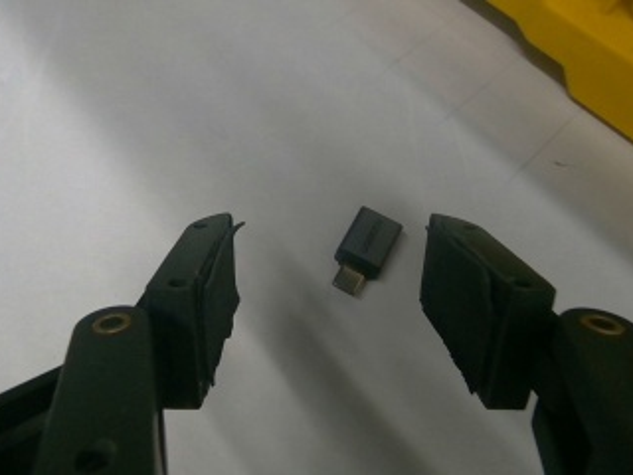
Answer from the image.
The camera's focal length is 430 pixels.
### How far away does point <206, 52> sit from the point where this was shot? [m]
roughly 0.164 meters

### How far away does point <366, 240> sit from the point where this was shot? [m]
roughly 0.130 meters

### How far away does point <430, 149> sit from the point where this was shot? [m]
roughly 0.153 meters

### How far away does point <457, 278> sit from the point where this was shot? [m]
roughly 0.088 meters

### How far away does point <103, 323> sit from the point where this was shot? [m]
roughly 0.067 meters

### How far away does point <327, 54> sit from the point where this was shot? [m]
roughly 0.167 meters

